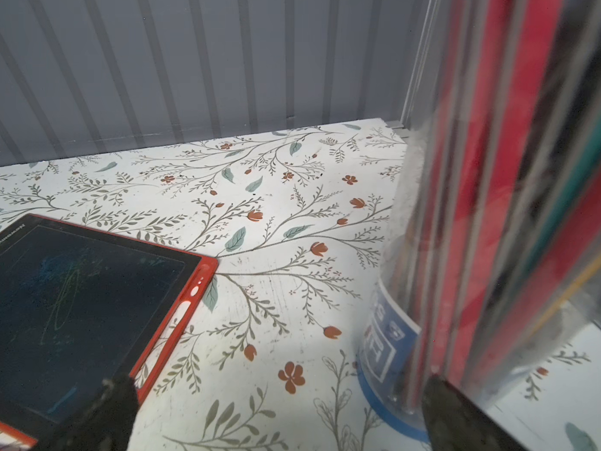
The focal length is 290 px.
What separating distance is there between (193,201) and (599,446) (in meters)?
0.328

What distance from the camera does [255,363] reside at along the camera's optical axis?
0.184 metres

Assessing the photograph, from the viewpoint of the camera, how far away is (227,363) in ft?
0.600

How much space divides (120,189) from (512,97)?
34.7 cm

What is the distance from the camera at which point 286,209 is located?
0.293 m

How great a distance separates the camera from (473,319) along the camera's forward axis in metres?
0.100

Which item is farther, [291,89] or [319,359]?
[291,89]

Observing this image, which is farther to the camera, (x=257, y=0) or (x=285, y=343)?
(x=257, y=0)

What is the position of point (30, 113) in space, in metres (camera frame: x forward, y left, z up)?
(0.352, 0.351, 0.135)

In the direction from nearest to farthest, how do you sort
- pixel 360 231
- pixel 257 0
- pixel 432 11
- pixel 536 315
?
pixel 536 315, pixel 360 231, pixel 257 0, pixel 432 11

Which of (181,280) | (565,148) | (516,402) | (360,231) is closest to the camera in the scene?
(565,148)

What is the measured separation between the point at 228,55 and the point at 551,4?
375mm

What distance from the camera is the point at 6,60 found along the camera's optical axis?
1.034 feet

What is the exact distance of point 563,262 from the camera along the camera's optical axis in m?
0.075

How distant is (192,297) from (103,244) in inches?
4.19

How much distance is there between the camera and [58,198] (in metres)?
0.297

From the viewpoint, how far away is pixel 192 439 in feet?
0.504

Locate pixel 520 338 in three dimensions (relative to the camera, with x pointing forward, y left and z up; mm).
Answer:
(95, -68, -33)

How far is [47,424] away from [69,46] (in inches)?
14.49

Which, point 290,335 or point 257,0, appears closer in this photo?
point 290,335

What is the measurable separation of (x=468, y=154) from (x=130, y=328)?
0.214 m

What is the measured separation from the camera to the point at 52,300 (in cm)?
20.5

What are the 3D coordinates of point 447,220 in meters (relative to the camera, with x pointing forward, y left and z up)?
(0.094, -0.045, 0.001)
